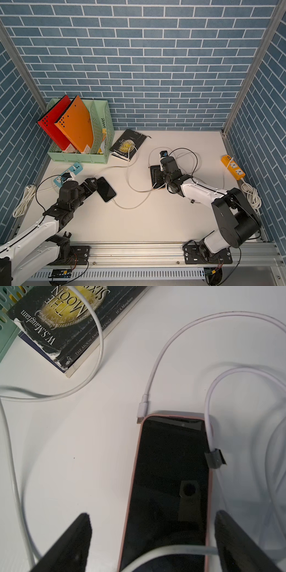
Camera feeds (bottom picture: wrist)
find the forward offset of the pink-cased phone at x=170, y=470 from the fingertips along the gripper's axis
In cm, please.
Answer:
7.3
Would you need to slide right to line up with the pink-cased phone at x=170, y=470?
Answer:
yep
